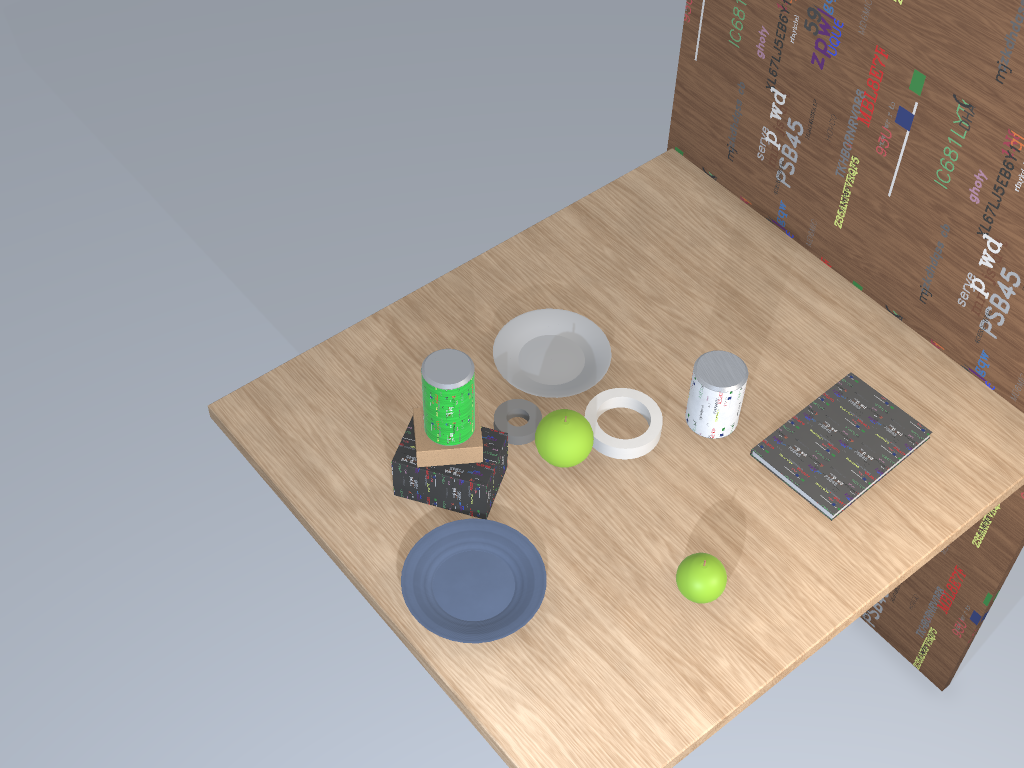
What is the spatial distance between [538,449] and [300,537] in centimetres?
93.4

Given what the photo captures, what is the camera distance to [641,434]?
76.78 inches

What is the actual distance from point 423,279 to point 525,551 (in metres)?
1.418

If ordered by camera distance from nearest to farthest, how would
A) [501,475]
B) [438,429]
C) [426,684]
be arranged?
1. [438,429]
2. [501,475]
3. [426,684]

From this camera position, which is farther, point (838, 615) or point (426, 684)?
point (426, 684)

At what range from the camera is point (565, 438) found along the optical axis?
185.8 cm

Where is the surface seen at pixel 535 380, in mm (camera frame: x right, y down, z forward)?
(34, -5, 2005)

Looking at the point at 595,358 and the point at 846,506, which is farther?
the point at 595,358

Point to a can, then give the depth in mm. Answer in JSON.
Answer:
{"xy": [716, 394], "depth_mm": 1870}

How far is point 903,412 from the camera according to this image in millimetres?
1966

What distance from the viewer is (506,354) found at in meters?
2.025

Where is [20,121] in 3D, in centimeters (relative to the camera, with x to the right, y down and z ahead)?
(-121.9, -65.1, 346.1)

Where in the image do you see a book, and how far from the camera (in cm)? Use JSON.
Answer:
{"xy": [840, 445], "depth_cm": 192.6}

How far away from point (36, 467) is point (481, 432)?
1302 millimetres

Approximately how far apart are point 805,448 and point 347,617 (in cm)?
101.9

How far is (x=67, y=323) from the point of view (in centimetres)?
302.9

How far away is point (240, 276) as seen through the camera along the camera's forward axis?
10.264 feet

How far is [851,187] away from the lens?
204.2cm

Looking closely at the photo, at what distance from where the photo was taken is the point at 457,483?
1809 millimetres
